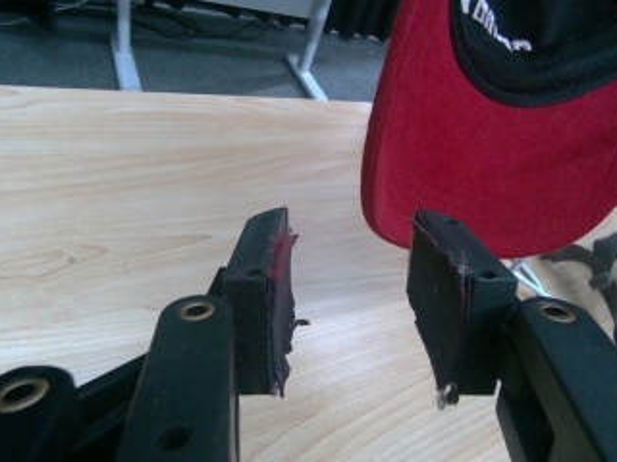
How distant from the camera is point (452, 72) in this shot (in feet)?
0.522

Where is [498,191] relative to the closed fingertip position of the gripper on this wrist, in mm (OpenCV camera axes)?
(77, -20, 82)

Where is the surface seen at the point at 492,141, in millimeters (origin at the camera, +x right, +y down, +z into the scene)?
(81, -39, 182)

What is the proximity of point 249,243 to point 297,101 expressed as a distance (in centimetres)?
44.3

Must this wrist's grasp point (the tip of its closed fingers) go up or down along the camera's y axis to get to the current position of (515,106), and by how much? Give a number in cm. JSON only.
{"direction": "up", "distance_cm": 5.6}

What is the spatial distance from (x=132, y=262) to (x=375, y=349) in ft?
0.578

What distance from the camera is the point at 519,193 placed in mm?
197

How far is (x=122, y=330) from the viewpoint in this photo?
0.813 ft

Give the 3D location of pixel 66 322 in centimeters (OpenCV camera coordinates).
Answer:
(-13.9, 5.3, 24.1)

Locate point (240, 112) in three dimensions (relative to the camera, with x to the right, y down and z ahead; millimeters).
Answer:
(-72, -126, 445)

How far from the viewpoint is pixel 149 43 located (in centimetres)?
168.8

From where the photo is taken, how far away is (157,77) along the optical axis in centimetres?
153.7

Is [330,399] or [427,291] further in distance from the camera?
[330,399]

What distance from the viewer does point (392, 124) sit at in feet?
0.464

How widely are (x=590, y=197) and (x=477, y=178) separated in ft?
0.227

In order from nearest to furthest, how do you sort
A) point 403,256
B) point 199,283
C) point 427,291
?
point 427,291, point 199,283, point 403,256

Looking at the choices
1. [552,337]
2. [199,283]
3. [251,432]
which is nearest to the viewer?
[552,337]

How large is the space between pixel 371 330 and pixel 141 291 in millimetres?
159

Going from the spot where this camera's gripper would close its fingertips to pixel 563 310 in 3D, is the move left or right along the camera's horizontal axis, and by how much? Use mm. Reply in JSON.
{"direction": "right", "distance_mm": 31}

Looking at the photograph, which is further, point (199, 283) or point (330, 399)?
point (199, 283)

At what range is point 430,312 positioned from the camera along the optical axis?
0.300 ft

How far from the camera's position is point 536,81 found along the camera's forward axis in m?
0.181

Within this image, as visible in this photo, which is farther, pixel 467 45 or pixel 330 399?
pixel 330 399

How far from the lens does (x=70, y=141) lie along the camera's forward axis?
34.0cm

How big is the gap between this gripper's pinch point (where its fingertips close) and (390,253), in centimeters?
26.2

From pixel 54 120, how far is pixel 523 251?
36.6 cm

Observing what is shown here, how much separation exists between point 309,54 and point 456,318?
1910 millimetres
